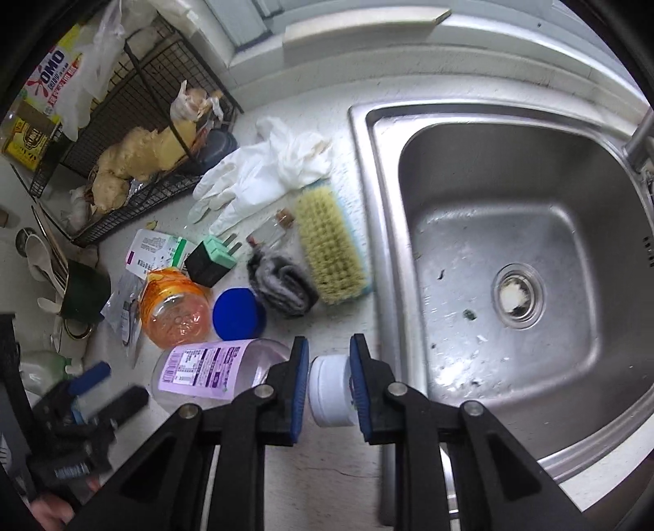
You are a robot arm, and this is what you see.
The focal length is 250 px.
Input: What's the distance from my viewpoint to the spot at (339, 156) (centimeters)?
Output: 22.2 cm
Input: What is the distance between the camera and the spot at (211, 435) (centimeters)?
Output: 6.2 cm
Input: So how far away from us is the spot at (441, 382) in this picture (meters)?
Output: 0.305 m
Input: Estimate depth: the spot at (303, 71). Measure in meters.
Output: 0.241 m
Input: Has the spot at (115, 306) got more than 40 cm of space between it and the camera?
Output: nope
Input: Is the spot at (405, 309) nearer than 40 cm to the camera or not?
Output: yep
